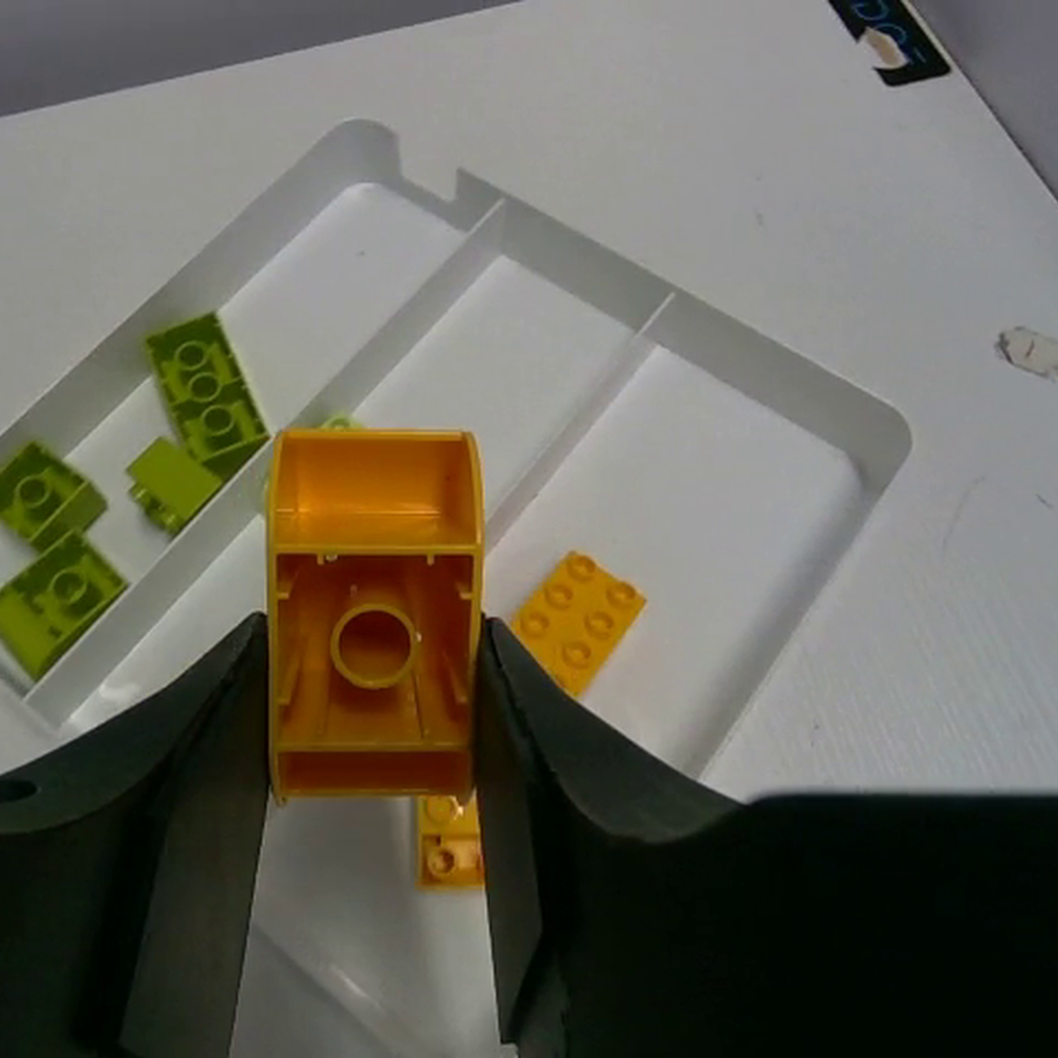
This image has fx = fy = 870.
Q: If this photo were mirrored left-to-right, would the orange lego near (373,508) then appear to the left of the lime green lego near (54,600)?
A: yes
Q: Suppose the lime green lego near (54,600) is moved to where the orange lego near (373,508) now sits. Which way does it go in the image, left or right?
A: right
